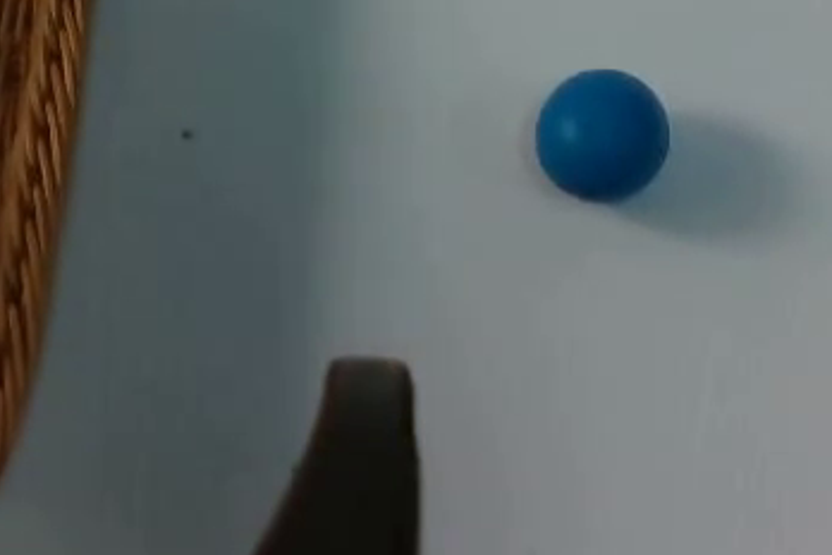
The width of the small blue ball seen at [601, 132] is 42 millimetres.
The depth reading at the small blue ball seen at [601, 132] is 467 millimetres.
